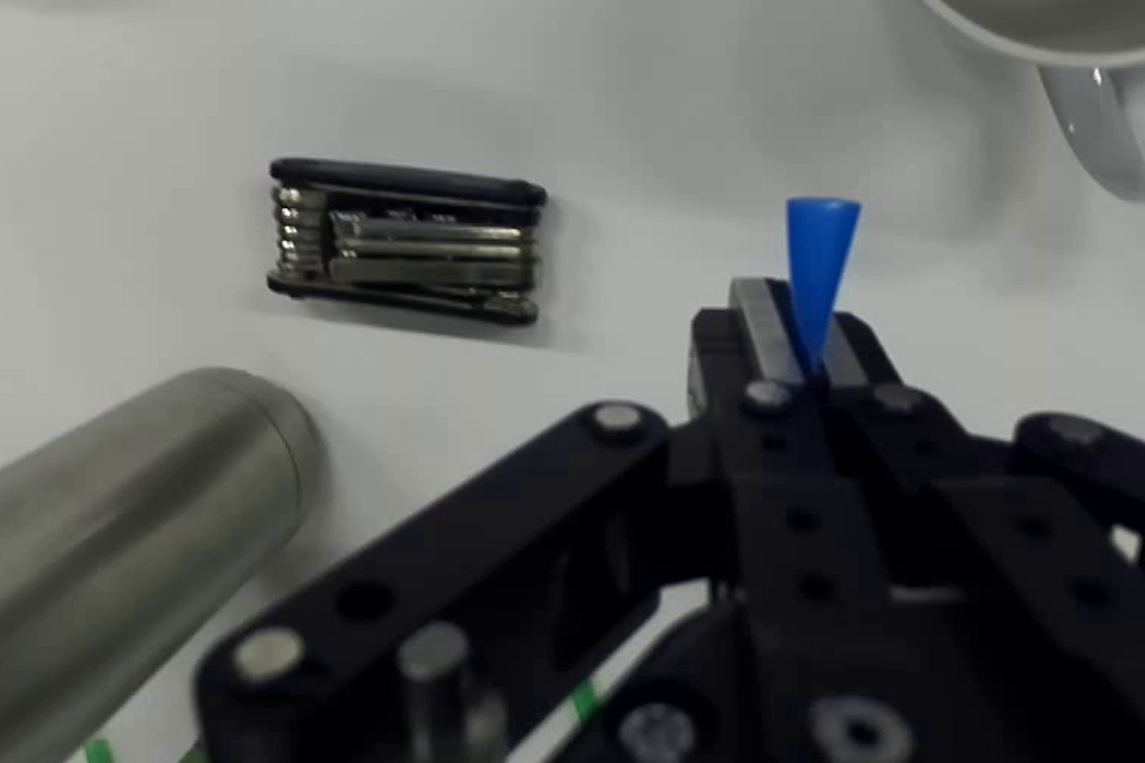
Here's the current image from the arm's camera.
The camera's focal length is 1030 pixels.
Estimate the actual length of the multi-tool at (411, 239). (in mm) 83 mm, roughly.
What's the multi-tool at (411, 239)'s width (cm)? I'd estimate 4.4 cm.
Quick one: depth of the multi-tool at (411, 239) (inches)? 12.4 in from the camera.
